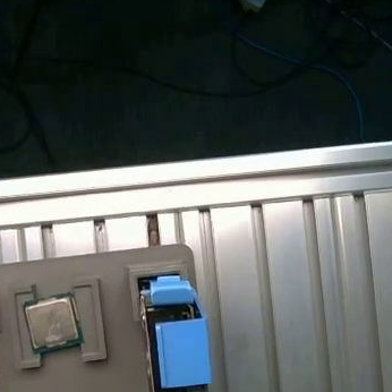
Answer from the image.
Grasp planning: width of the processor chip at (54, 322) (inches)? Leave out the unit. 1.4
What depth would a depth sensor at the camera report for the processor chip at (54, 322) (inches)? Leave out the unit. 12.5
Where along the depth axis is the disk at (177, 346), counting from the camera (inches)? Leave out the unit. 7.0
